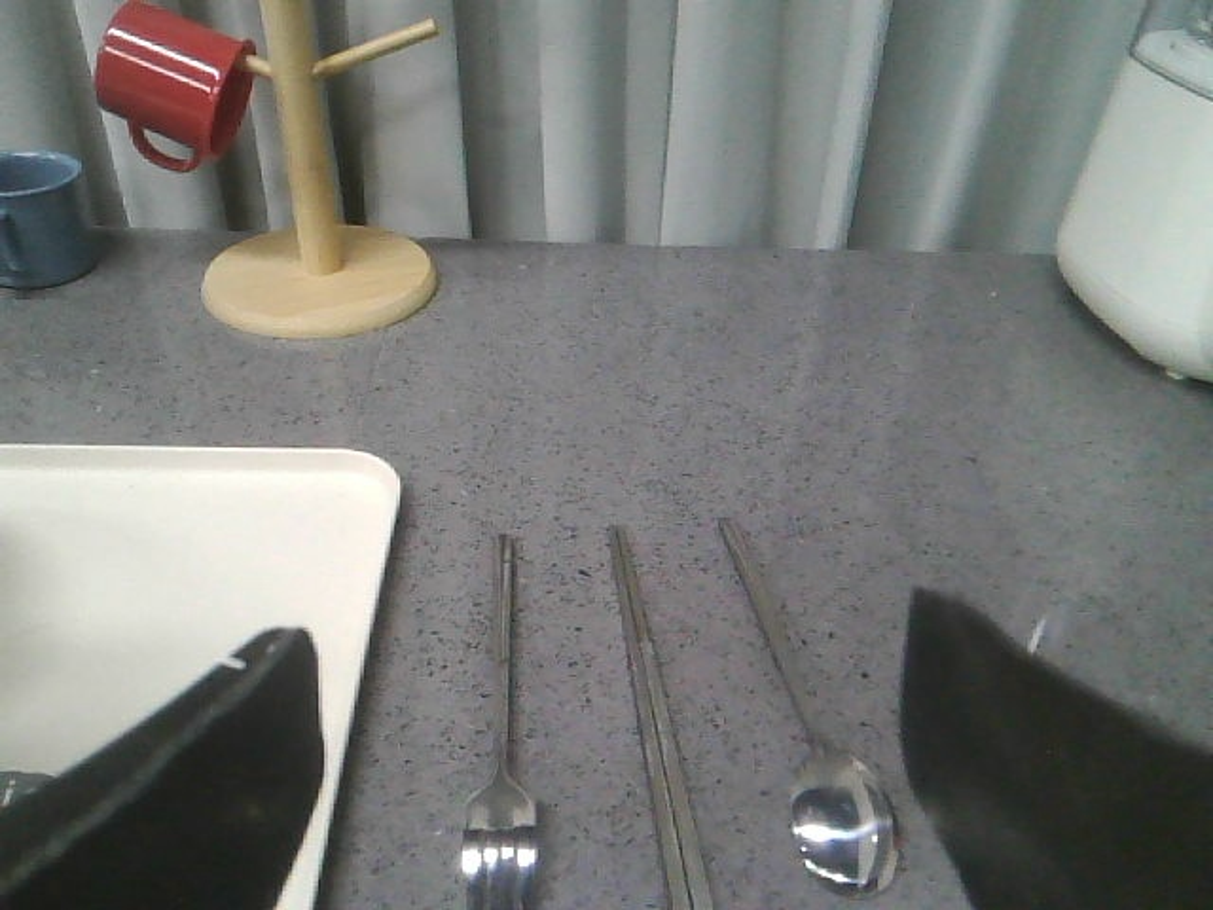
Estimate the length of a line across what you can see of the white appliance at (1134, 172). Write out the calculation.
Physical size: about 18.4 cm
Opposite edges: (1134, 38), (1134, 349)
Apparent size = 349 - 38 = 311 px
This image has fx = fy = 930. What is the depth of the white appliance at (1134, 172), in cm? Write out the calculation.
Depth = focal length * physical size / apparent size = 930 * 18.4 / 311 = 55.0 cm
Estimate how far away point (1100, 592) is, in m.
0.42
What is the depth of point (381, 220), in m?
0.70
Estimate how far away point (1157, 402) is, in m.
0.56
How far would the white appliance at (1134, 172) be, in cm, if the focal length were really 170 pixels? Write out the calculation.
Depth = focal length * physical size / apparent size = 170 * 18.4 / 311 = 10.1 cm
